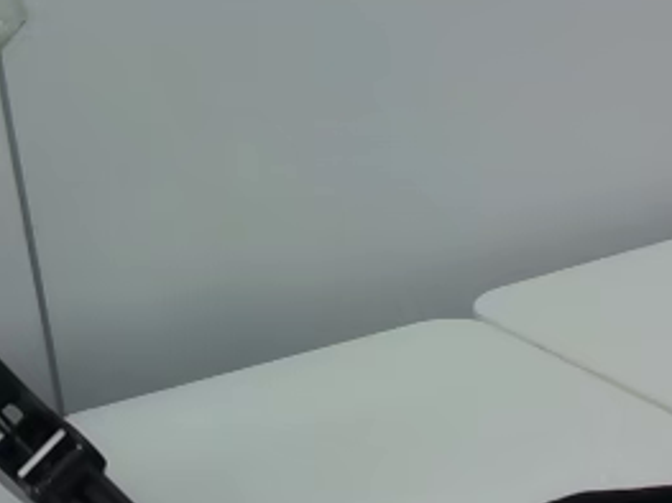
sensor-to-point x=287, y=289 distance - 88.2 centimetres
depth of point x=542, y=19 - 88.8 centimetres
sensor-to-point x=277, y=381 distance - 78.4 centimetres
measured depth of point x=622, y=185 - 93.7 centimetres
